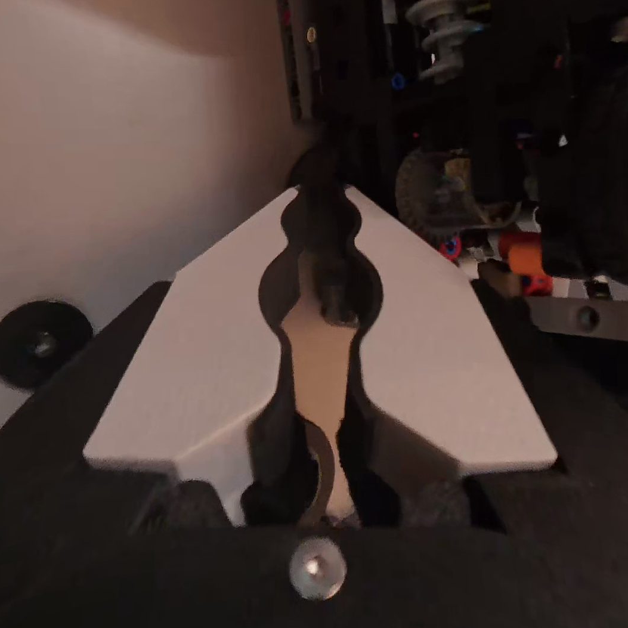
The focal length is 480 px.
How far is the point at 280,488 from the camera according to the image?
0.167m

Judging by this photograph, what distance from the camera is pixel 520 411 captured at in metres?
0.073

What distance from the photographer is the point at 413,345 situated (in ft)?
0.271

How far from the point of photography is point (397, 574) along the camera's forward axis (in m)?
0.054
